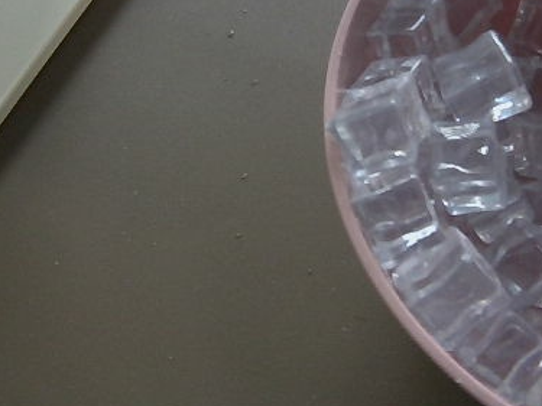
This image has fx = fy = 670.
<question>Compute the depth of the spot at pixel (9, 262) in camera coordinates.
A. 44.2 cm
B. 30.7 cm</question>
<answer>B. 30.7 cm</answer>
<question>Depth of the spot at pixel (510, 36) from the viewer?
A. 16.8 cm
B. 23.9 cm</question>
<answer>B. 23.9 cm</answer>
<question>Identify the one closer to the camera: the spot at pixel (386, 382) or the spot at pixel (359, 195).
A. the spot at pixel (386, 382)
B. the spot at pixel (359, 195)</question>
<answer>B. the spot at pixel (359, 195)</answer>
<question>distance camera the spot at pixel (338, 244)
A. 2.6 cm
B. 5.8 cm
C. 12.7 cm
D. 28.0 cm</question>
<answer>D. 28.0 cm</answer>
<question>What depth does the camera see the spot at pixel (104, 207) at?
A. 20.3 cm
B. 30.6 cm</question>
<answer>B. 30.6 cm</answer>
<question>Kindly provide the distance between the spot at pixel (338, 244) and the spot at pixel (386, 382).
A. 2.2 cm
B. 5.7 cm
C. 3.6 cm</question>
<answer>B. 5.7 cm</answer>
